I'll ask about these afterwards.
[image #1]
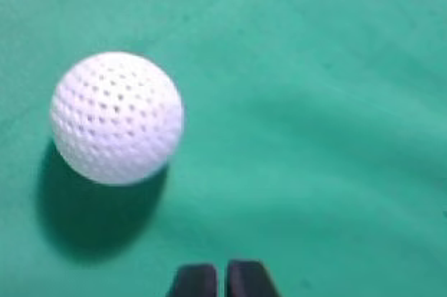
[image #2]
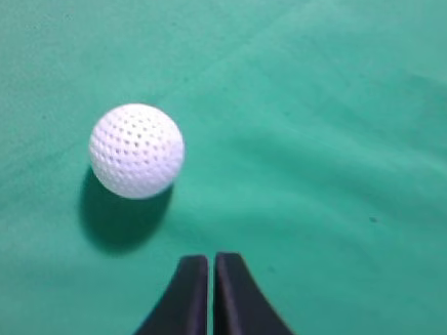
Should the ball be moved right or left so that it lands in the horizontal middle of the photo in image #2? Right
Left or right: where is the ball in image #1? Left
